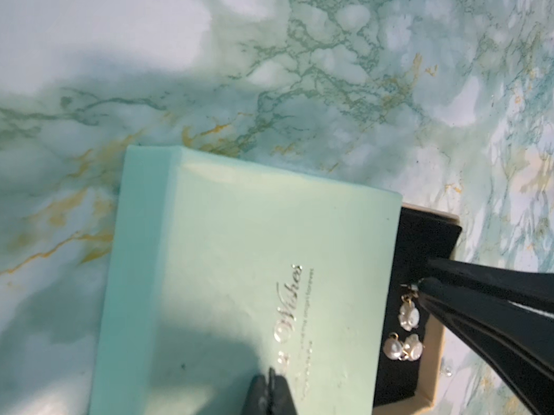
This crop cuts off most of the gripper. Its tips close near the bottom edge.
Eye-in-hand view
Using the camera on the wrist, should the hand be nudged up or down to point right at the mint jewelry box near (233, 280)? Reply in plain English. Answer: The gripper should go up.
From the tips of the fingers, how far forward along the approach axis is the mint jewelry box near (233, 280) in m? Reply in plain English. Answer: I'd say 0.010m.
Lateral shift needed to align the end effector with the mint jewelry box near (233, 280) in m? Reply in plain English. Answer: Approximately 0.006m to the left.
